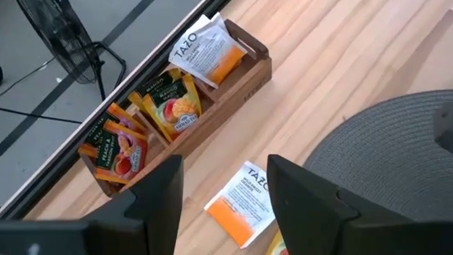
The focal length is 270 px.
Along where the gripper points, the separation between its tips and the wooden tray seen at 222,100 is 20.6cm.
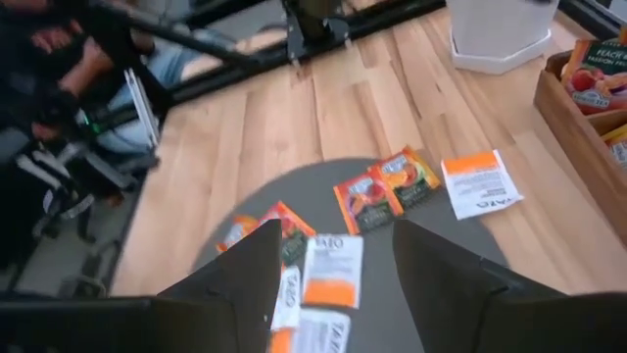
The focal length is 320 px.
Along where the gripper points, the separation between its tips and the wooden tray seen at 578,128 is 20.6cm.
